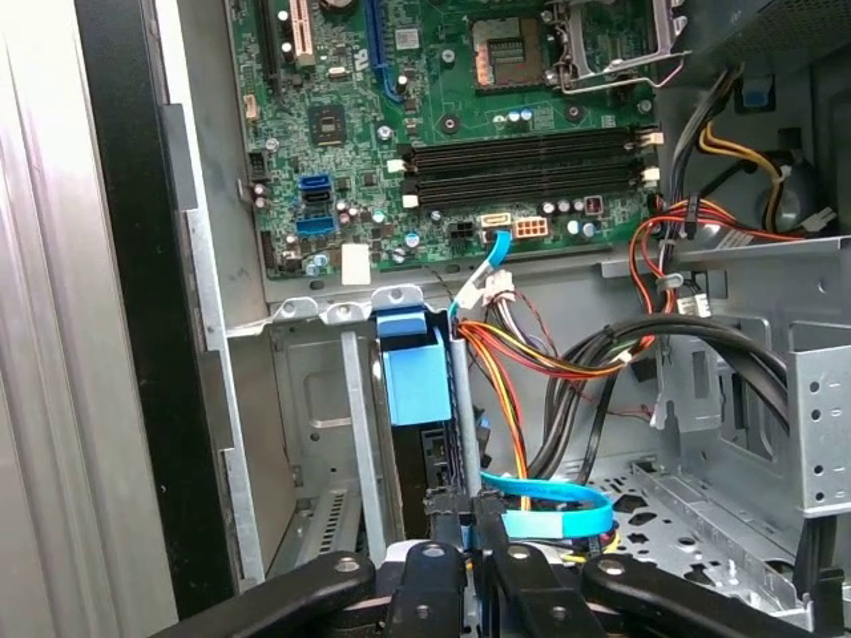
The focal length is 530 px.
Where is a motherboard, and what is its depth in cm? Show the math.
Location: (415, 129)
Endpoints: (247, 141), (657, 141)
Size in the image = 657 - 247 = 410 px
True size ~ 23.7 cm
Depth = focal length * true size / size in the image = 530 * 23.7 / 410 = 30.6 cm
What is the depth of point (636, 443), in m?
0.350
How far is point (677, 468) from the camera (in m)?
0.338
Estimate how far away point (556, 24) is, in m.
0.306
